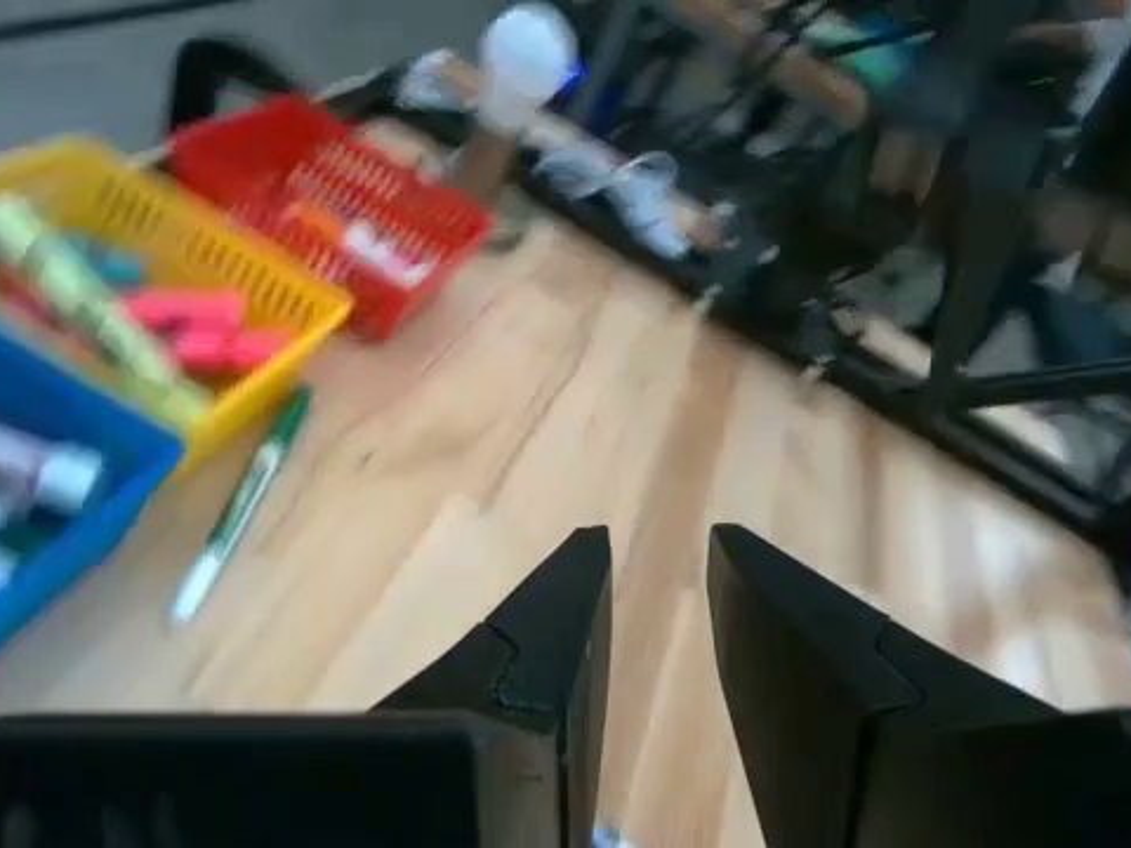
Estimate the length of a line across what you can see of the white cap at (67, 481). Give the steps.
Physical size ≈ 2.2 cm
Edges: (58, 510), (78, 449)
Size in the image = √((78 - 58)² + (510 - 449)²) = 64 px
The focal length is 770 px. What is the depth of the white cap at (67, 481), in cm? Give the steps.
Depth = focal length · physical size / size in the image = 770 · 2.2 / 64 = 26.5 cm
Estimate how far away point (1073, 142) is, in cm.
22.7
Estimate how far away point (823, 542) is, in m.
0.494
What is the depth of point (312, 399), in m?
0.388
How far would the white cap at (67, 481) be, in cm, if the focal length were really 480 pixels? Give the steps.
Depth = focal length · physical size / size in the image = 480 · 2.2 / 64 = 16.5 cm
